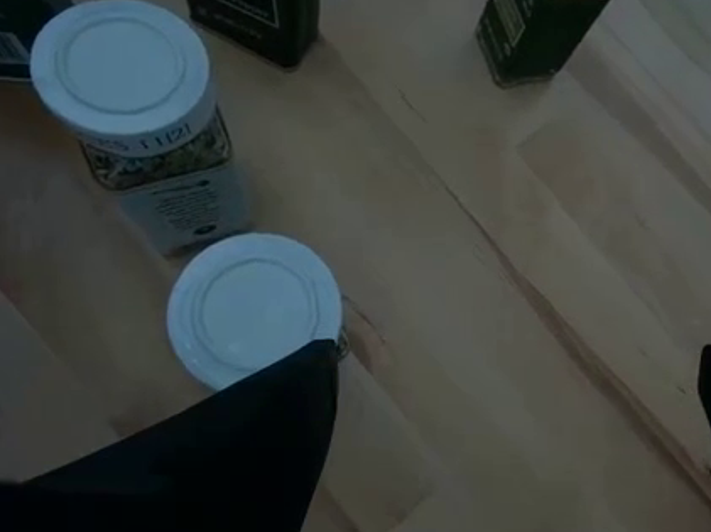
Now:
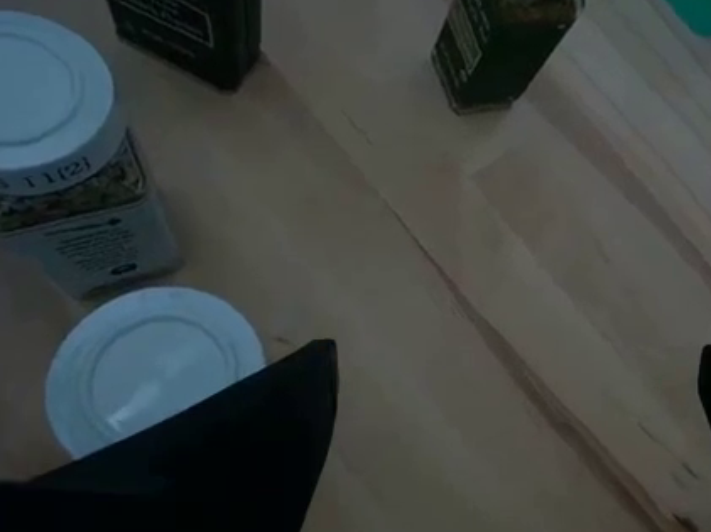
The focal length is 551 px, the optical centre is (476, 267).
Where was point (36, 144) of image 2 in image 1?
[149, 112]
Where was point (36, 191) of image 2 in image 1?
[146, 153]
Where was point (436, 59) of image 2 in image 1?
[480, 35]
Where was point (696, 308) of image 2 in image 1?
out of view
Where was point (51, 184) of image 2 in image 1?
[159, 147]
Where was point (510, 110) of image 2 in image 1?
[552, 82]
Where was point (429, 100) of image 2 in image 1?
[474, 74]
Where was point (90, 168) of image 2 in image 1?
[190, 133]
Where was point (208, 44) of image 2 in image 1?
[274, 25]
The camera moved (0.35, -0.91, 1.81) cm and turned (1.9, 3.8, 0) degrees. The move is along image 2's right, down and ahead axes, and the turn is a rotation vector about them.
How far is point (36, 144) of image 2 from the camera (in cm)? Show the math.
Match in image 1: (149, 112)
Lens distortion: too large to triangulate
Depth ≈ 12.9 cm
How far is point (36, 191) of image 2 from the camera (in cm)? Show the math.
Match in image 1: (146, 153)
Lens distortion: too large to triangulate
Depth ≈ 13.5 cm
